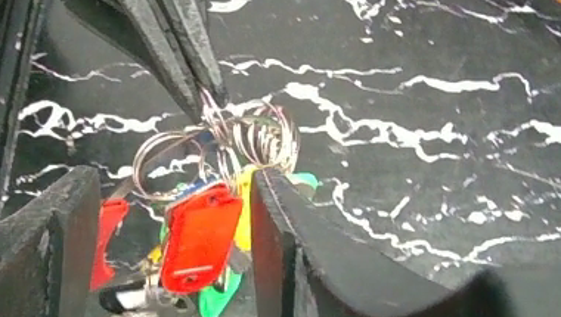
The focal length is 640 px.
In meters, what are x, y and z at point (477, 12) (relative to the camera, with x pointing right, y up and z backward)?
(0.139, 0.105, -0.466)

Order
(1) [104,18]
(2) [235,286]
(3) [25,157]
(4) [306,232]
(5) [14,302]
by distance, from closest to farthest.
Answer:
(5) [14,302], (4) [306,232], (1) [104,18], (2) [235,286], (3) [25,157]

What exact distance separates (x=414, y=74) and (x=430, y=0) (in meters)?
0.068

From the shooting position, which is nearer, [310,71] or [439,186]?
[439,186]

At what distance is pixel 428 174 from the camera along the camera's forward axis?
404 mm

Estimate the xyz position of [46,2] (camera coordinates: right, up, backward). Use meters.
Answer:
(-0.171, 0.114, -0.444)

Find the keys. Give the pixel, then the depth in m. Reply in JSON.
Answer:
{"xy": [197, 236], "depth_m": 0.203}

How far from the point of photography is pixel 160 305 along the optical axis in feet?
1.149

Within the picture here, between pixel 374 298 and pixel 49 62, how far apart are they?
1.291ft

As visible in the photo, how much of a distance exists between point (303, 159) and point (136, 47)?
0.212m

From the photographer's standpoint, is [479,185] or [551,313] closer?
[551,313]

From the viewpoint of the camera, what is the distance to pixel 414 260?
1.240 ft

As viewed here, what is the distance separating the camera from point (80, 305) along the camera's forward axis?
0.397 ft

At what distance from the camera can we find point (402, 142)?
0.412 m

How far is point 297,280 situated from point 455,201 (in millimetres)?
327

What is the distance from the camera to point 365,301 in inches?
2.81

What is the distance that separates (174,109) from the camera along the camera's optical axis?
411 millimetres

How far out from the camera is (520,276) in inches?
1.44

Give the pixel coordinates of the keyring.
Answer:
(250,136)
